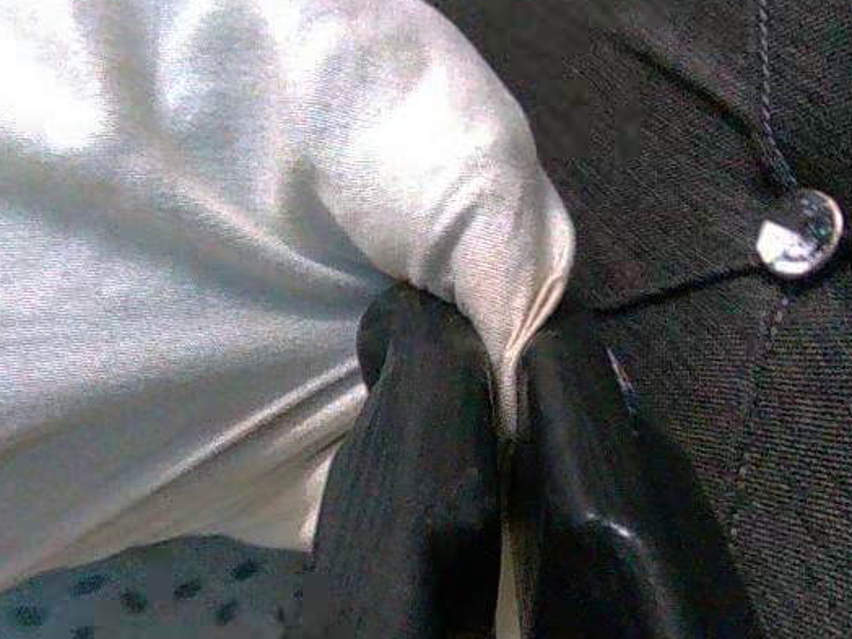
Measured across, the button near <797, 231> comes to 0.6 in.
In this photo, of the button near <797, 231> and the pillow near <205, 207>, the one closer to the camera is the pillow.
